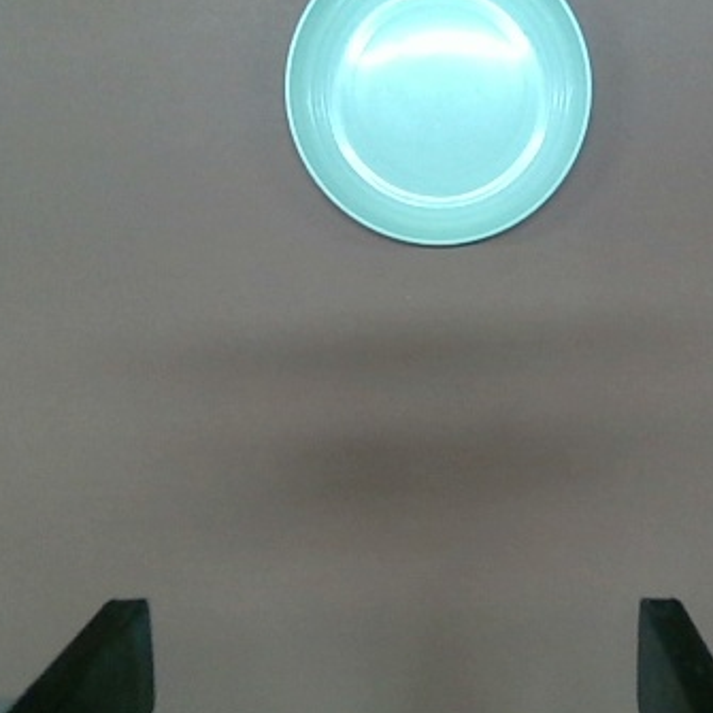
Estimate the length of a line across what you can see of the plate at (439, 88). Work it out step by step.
Real size ~ 19.7 cm
Edges: (286, 88), (590, 88)
Apparent size = 590 - 286 = 304 px
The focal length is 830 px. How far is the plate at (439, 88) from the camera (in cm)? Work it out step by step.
Depth = focal length * real size / apparent size = 830 * 19.7 / 304 = 53.8 cm
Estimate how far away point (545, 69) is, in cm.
54.1
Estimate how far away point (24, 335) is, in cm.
57.7
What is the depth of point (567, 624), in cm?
62.4
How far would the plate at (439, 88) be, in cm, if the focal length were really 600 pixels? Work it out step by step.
Depth = focal length * real size / apparent size = 600 * 19.7 / 304 = 38.9 cm
